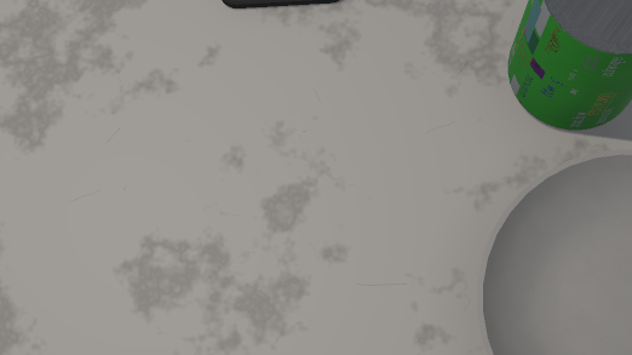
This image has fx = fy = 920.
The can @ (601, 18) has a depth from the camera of 42 centimetres.
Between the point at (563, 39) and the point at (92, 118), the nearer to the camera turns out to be the point at (563, 39).
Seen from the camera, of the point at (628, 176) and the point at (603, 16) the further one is the point at (628, 176).
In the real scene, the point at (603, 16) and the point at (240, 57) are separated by 21 centimetres, point to point.
